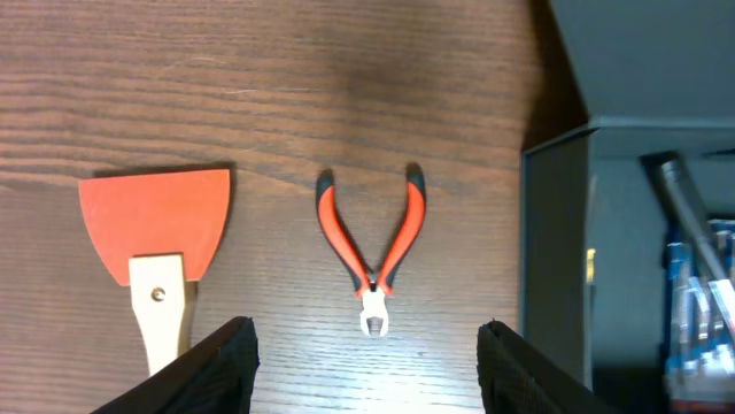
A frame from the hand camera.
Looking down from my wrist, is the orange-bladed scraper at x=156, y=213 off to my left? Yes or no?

yes

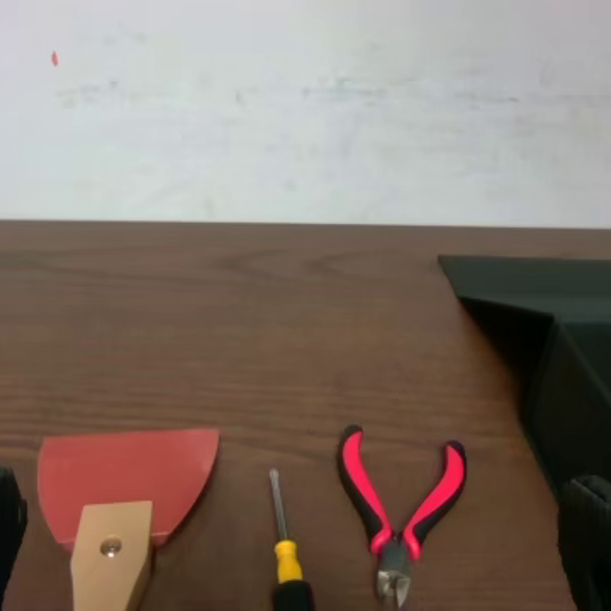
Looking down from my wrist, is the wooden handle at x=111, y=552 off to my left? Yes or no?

yes

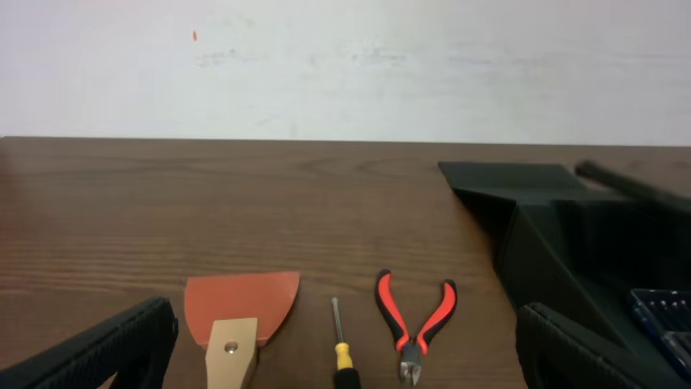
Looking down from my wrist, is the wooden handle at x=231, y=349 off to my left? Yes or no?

yes

